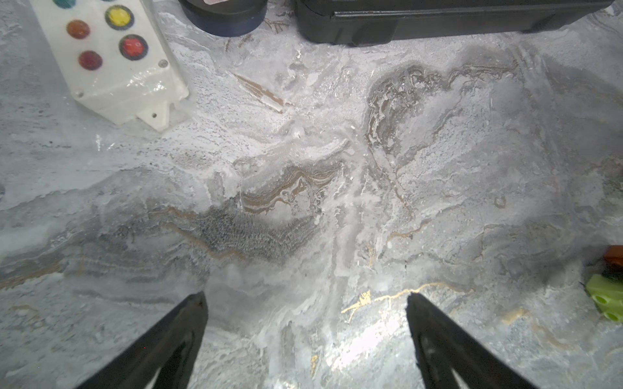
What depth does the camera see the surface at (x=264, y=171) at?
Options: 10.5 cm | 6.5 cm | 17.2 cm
17.2 cm
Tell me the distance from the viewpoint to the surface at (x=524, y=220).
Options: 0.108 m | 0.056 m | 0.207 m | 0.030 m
0.207 m
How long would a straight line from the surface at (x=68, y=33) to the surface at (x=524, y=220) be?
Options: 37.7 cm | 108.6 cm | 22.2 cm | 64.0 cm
37.7 cm
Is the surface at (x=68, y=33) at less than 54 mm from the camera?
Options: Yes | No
No
